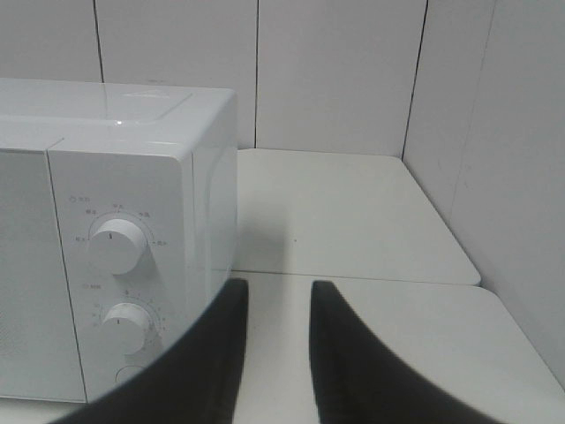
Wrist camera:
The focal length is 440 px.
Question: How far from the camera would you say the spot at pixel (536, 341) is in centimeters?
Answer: 51.2

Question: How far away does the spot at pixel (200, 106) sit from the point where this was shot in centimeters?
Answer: 45.7

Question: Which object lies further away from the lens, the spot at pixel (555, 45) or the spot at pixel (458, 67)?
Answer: spot at pixel (458, 67)

